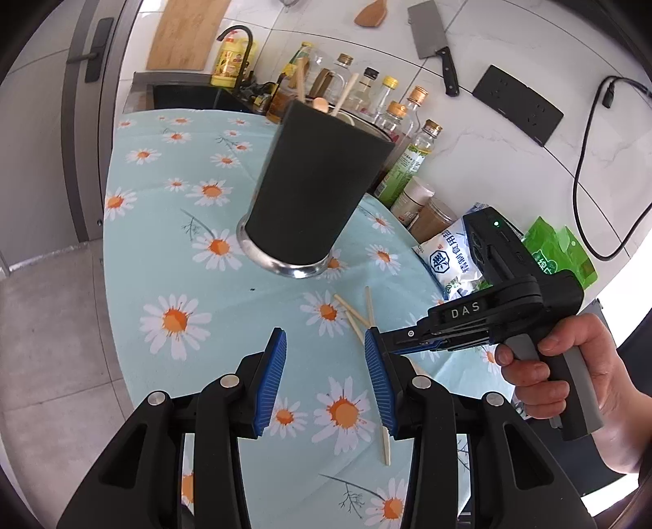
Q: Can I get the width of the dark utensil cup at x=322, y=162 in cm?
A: 9.5 cm
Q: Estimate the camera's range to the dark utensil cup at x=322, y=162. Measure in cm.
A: 18.5 cm
